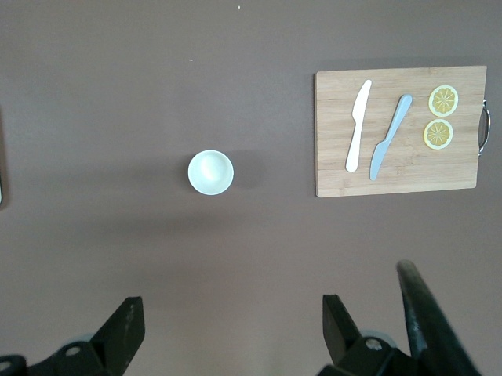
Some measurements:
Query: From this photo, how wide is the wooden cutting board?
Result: 12.8in
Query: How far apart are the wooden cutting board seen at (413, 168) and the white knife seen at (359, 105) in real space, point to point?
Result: 6.6in
